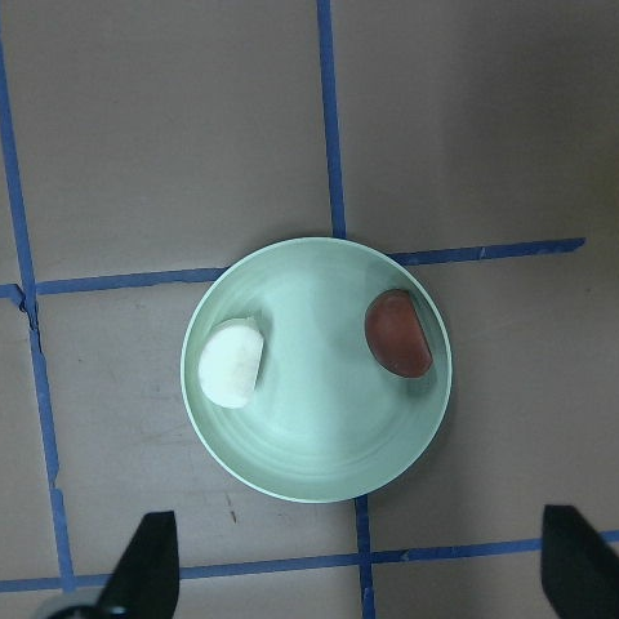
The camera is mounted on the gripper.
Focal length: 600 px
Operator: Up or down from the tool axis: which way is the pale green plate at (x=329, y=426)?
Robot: down
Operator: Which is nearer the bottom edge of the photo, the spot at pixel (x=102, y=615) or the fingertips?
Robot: the spot at pixel (x=102, y=615)
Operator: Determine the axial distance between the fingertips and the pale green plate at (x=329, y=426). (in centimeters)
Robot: 30.3
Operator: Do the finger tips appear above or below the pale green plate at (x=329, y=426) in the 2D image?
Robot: below
